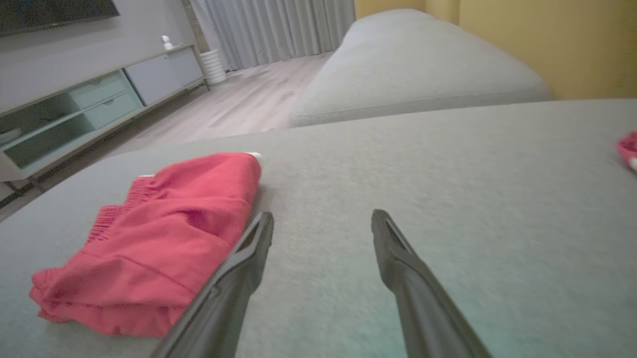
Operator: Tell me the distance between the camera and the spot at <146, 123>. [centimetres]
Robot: About 227 centimetres
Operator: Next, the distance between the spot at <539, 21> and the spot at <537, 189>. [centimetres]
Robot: About 61 centimetres
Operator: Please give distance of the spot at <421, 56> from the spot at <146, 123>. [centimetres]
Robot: About 254 centimetres
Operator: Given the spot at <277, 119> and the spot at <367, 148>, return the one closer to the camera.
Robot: The spot at <367, 148>
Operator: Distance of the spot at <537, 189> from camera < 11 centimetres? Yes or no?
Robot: No
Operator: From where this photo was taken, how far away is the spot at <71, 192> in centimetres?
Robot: About 38 centimetres
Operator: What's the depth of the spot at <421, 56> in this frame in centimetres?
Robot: About 59 centimetres
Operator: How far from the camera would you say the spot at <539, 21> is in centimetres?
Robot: About 52 centimetres
